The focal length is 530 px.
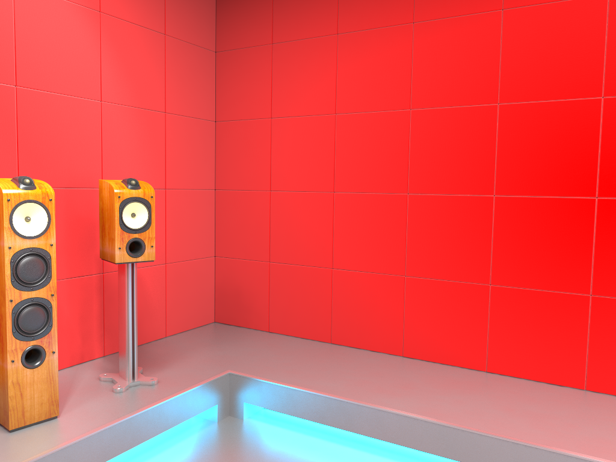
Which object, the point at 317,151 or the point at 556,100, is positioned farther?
the point at 317,151

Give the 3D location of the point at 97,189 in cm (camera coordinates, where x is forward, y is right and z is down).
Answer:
(308, -121, -24)

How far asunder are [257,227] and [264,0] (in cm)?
156

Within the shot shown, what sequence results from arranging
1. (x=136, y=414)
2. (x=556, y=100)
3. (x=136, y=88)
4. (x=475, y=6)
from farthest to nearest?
(x=136, y=88) > (x=475, y=6) > (x=556, y=100) > (x=136, y=414)

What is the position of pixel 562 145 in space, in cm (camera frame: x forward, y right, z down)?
(276, 132, -44)

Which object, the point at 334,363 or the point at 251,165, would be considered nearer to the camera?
the point at 334,363

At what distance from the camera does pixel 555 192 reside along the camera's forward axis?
2792mm

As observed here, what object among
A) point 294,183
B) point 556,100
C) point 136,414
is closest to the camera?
point 136,414

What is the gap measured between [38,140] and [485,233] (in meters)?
2.44

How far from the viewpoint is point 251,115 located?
3.75 meters

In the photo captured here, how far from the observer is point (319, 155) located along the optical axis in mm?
3497

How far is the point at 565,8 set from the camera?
107 inches

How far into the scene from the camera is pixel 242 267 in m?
3.87

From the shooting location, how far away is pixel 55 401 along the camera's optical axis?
2319mm

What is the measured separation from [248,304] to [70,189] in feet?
4.89

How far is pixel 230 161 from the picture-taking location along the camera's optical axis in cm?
388

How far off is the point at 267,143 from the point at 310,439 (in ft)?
6.42

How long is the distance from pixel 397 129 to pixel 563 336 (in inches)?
58.2

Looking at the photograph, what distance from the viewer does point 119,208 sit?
8.46ft

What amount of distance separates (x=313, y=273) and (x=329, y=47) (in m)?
1.47

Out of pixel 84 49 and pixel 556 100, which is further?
pixel 84 49

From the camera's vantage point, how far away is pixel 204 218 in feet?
12.7

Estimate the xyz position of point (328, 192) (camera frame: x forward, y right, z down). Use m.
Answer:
(3.48, 0.13, -0.25)
